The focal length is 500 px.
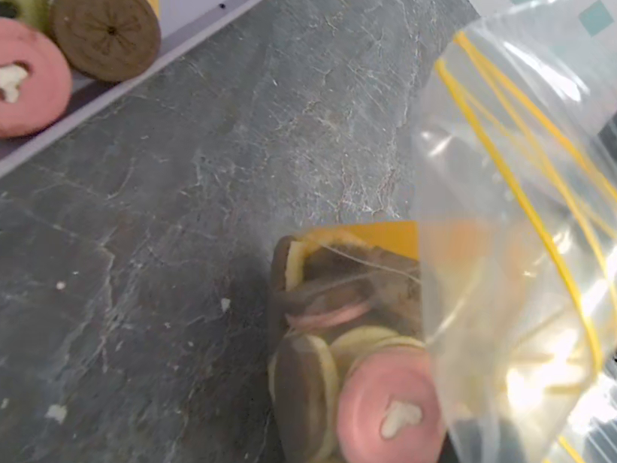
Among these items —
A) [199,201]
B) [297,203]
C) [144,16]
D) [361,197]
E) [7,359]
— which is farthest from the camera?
[361,197]

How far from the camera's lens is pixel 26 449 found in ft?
0.51

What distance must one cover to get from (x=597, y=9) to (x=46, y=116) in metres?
0.51

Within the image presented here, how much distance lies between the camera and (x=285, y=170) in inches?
9.42

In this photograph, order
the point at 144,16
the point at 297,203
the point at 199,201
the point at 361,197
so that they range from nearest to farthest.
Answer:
1. the point at 144,16
2. the point at 199,201
3. the point at 297,203
4. the point at 361,197

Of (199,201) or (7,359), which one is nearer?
(7,359)

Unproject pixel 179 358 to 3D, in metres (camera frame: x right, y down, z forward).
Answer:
(-0.036, 0.035, 0.182)

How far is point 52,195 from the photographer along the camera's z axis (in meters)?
0.18

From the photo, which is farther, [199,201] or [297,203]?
[297,203]

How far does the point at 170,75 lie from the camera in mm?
224

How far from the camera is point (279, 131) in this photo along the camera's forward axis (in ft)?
0.81

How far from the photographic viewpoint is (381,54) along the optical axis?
1.085 feet

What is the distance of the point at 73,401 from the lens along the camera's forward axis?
0.16m

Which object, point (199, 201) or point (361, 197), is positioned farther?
point (361, 197)

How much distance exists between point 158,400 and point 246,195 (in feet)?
0.25

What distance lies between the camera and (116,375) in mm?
172

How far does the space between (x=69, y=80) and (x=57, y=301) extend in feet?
0.20

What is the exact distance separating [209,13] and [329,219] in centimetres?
10.3

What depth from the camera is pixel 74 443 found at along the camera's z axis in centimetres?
16.1

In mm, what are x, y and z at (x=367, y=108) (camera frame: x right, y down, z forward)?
(35, -68, 296)

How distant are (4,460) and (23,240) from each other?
0.171ft

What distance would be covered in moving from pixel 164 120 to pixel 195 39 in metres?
0.03

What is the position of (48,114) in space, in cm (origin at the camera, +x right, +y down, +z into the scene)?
(-7.1, -3.3, 17.6)
